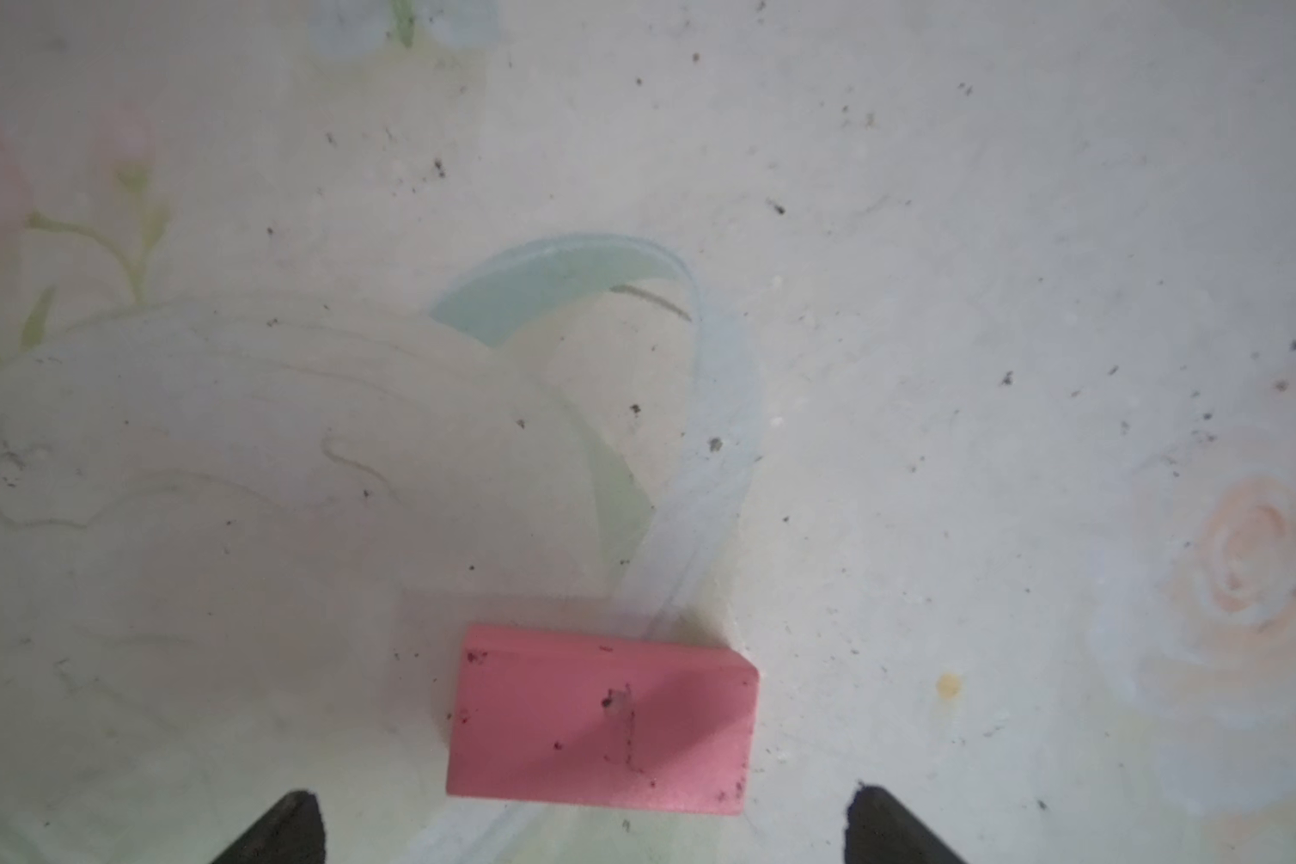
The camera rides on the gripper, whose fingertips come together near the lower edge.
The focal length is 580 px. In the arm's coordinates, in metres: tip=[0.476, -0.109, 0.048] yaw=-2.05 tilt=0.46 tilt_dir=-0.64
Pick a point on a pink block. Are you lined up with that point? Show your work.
Pink block: at (595, 721)
Going straight down, the gripper lands at: (576, 769)
Offset right in the image ≈ 0.004 m
Offset up in the image ≈ 0.009 m
Image right, in the arm's axes = (cos(yaw), sin(yaw)) = (cos(-2.05), sin(-2.05)) = (-0.461, -0.887)
Image up, in the arm's axes = (-sin(yaw), cos(yaw)) = (0.887, -0.461)
Move = offset right × image right + offset up × image up = 0.004 × (-0.461, -0.887) + 0.009 × (0.887, -0.461) = (0.006, -0.008) m
New position = tip + move = (0.476, -0.109) + (0.006, -0.008) = (0.482, -0.117) m
Distance to move = √(0.006² + (-0.008)²) = 0.010 m
Lined up (within 0.02 m)? 0.010 < 0.02, so yes
